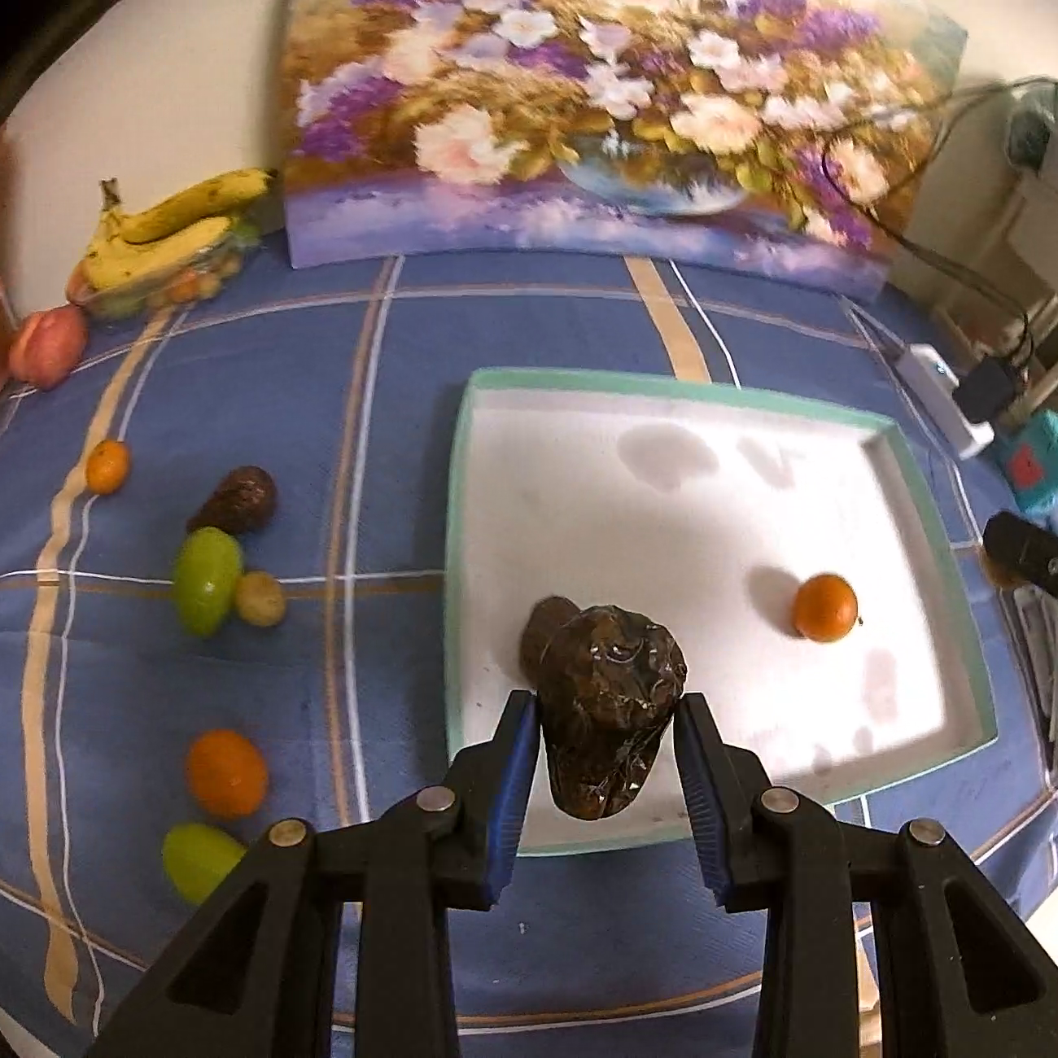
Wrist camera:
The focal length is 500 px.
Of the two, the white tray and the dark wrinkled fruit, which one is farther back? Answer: The white tray
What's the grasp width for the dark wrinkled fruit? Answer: 3.3 centimeters
